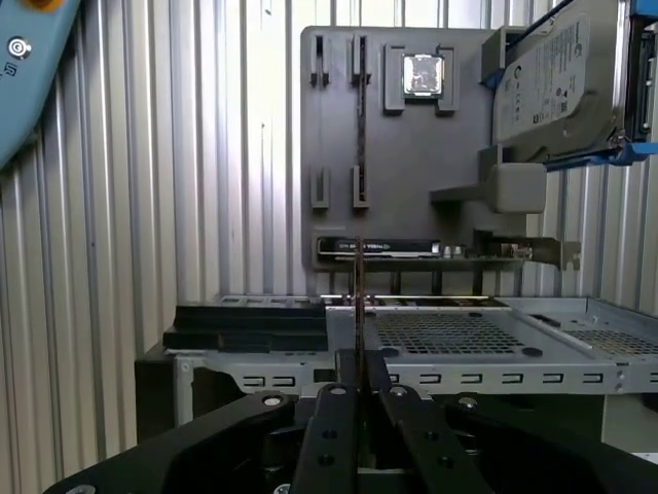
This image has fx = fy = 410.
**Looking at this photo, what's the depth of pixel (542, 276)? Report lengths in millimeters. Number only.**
384

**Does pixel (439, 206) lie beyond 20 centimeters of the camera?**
yes

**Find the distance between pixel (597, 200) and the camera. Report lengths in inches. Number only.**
15.0

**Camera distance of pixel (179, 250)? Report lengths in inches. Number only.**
14.4

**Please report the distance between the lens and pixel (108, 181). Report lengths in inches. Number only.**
14.0

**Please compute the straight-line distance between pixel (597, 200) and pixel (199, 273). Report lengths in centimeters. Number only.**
37.8

